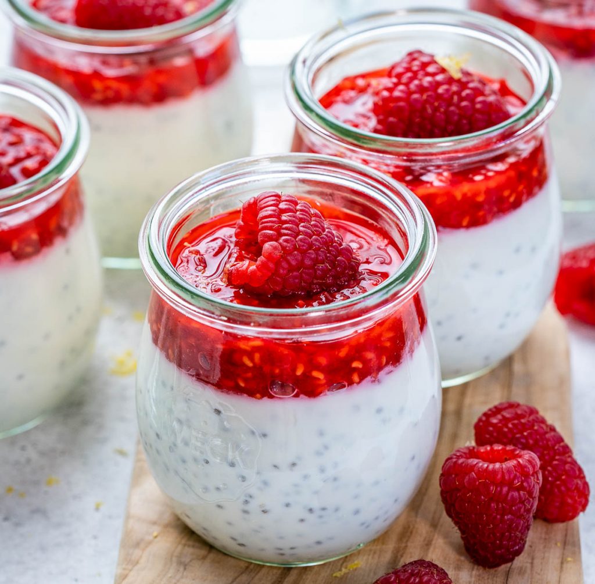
Prompt: Could you estimate how far the red raspberry near (436, 100) is from the camera (millimeters)? Leave out the unit.
Response: 414

Prompt: What's the distance to the clear glass container near (282, 431) from the camera position (millimeters)? Leave out the unit.
Response: 356

Prompt: Which has more distance from the camera: the spot at pixel (495, 324) or the white chia pudding layer near (289, 457)?
Response: spot at pixel (495, 324)

Prompt: Depth to the spot at pixel (230, 288), please. Give it in millimeters. Leave out the unit.
Response: 365

Prompt: Given 800 mm, is the spot at pixel (269, 248) nearer the camera than that?
Response: Yes.

Prompt: What's the distance from my viewpoint to the spot at pixel (180, 251) (millimeters)? Leave out the unit.
Response: 383

